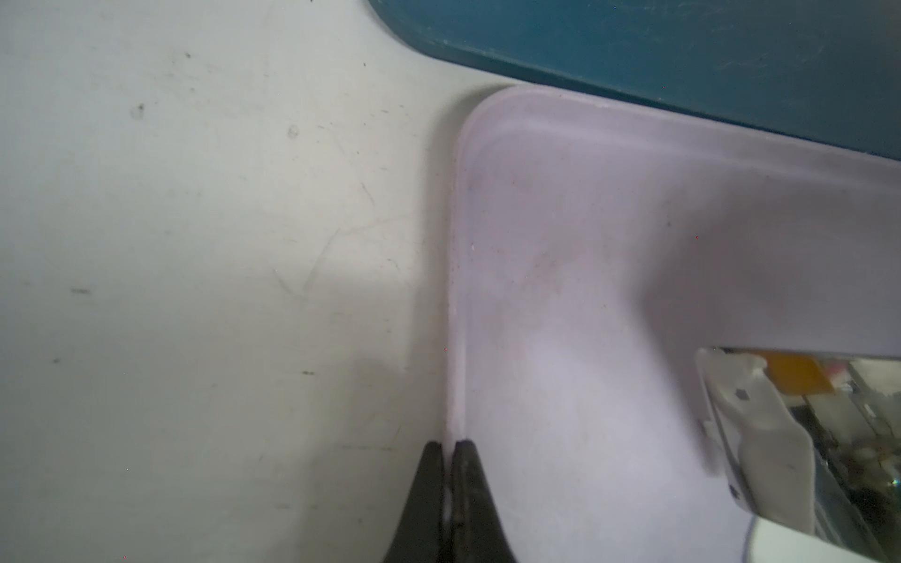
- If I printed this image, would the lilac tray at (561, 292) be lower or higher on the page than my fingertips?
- Higher.
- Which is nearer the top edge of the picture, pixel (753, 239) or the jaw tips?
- Pixel (753, 239).
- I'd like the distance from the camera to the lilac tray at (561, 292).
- Around 4 inches.
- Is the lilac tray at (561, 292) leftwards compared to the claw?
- No
